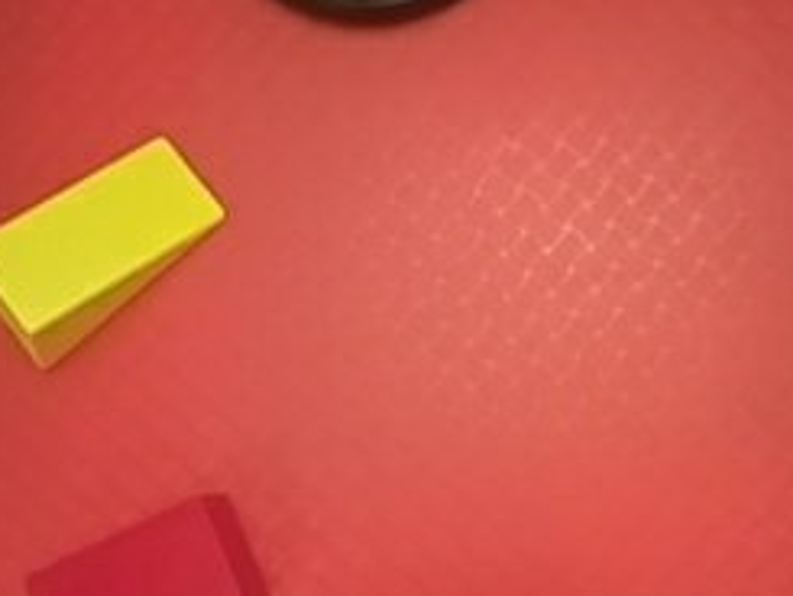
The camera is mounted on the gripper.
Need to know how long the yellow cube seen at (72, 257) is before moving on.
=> I'd guess 5.9cm.
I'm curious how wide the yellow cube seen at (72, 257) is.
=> 3.2cm or so.
